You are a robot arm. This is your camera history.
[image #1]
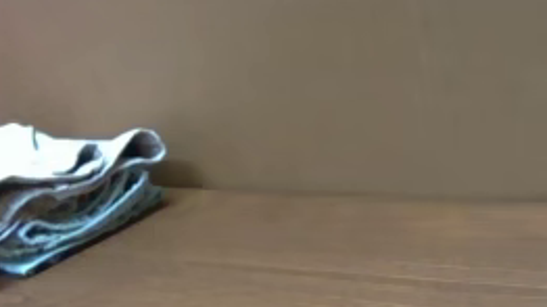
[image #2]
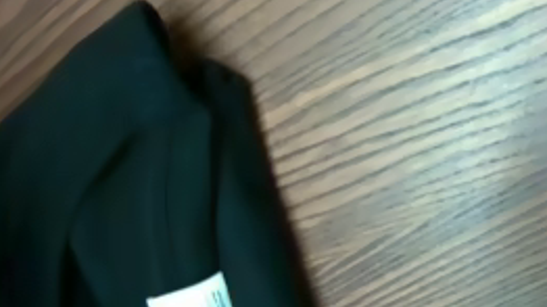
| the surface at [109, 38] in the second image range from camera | 30.3 cm |
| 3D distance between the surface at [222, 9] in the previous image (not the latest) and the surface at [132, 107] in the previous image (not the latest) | 19.6 cm |
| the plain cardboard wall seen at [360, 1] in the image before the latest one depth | 62.8 cm |
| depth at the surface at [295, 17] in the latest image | 30.8 cm |
